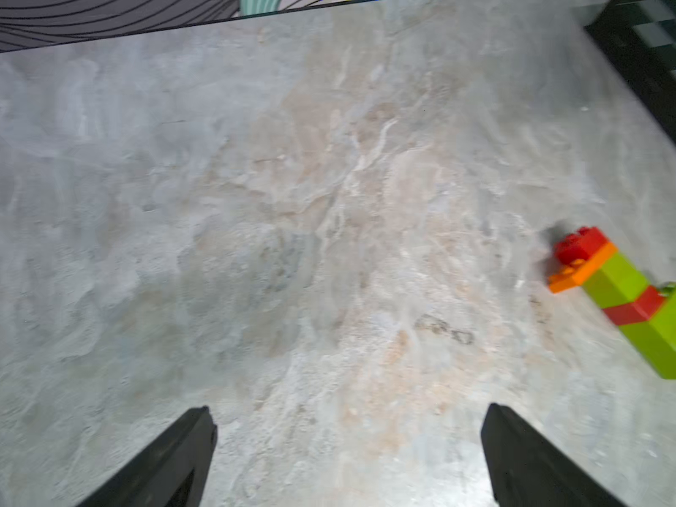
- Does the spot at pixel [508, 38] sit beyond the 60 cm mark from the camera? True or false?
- false
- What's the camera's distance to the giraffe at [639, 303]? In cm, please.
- 25.4 cm
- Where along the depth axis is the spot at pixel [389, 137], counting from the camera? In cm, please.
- 33.5 cm
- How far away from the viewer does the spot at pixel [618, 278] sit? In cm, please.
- 26.1 cm
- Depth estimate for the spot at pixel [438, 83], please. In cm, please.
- 36.9 cm
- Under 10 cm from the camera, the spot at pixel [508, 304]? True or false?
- false
